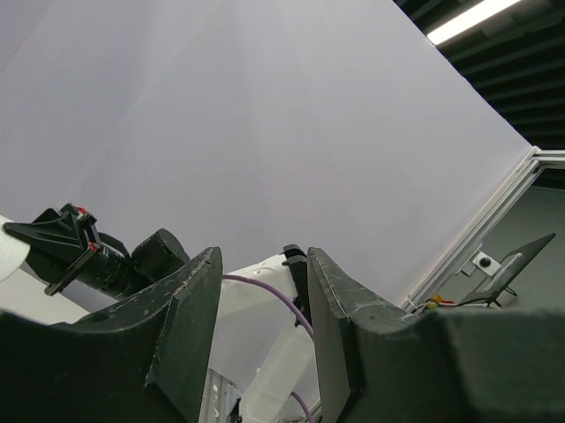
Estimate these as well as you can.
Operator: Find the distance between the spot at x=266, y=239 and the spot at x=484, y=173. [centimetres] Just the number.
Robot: 55.6
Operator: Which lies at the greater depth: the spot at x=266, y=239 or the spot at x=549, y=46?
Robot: spot at x=549, y=46
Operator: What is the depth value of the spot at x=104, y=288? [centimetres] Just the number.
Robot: 46.8
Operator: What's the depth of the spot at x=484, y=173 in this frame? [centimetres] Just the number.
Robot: 85.3
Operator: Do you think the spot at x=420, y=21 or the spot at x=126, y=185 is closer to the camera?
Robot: spot at x=126, y=185
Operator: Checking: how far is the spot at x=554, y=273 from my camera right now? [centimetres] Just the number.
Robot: 267.7
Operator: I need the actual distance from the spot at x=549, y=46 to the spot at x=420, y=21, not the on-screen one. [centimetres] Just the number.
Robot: 91.2
